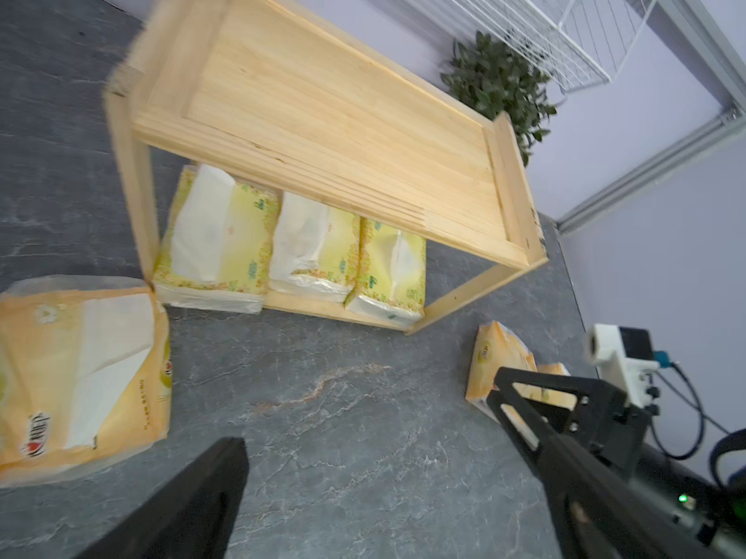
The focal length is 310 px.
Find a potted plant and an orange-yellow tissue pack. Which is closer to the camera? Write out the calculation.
Potted plant: at (494, 80), depth ≈ 44.8 cm
Orange-yellow tissue pack: at (74, 383), depth ≈ 24.0 cm
Compare the depths: 24.0 < 44.8
Answer: orange-yellow tissue pack
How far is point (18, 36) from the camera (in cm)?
34.7
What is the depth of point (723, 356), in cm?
57.1
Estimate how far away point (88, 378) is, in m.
0.243
